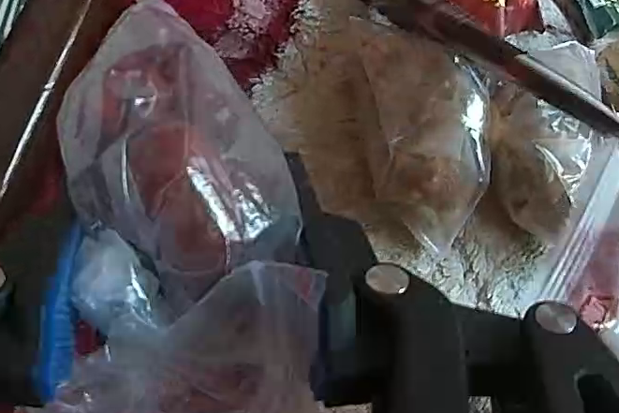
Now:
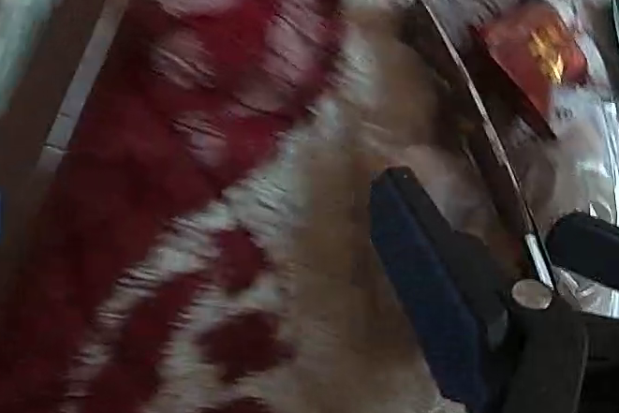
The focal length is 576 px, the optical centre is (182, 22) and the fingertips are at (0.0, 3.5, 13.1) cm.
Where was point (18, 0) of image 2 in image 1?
out of view
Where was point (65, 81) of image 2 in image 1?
[55, 48]
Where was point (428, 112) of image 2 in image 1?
[384, 51]
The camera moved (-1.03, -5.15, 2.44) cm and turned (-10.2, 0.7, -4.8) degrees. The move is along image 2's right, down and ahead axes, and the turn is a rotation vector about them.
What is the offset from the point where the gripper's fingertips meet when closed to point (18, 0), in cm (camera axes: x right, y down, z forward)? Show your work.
Match in image 1: out of view, so can't triangulate
Depth by eye: about 13.7 cm
Right of the camera = (x - centre x) * depth / focal length = (18 - 182) * 13.7 / 576 = -3.9 cm
Down from the camera = (y - centre y) * depth / focal length = (0 - 22) * 13.7 / 576 = -0.5 cm
From the fingertips = (right, down, depth) - fingertips = (-3.9, -0.5, 13.7) - (0.0, 3.5, 13.1) = (-3.9, -4.0, 0.6) cm
Between the fingers? no
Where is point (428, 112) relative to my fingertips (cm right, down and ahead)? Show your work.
Match in image 1: (384, 51)
Lens distortion: noticeable, but triangulation still works here
Without the rotation = (384, 51) rotated by (10.2, -0.7, 4.8) degrees = (378, -35)
Disparity in y = -35 - 112 = -147 px
Pixels from centre = -35 - 22 = -57 px
Depth = (focal length * move down - pixels from centre * move ahead) / disparity = (576 * (-5.15) - (-57) * 2.44) / (-147) = (-2966.4 - (-139.08)) / (-147) = -2827.32 / (-147) = 19.2 cm
Right of the camera: about 8.9 cm
Down from the camera: about 3.3 cm
From the fingertips = (right, down, depth) - fingertips = (8.9, 3.3, 19.2) - (0.0, 3.5, 13.1) = (8.9, -0.2, 6.1) cm
Between the fingers? no
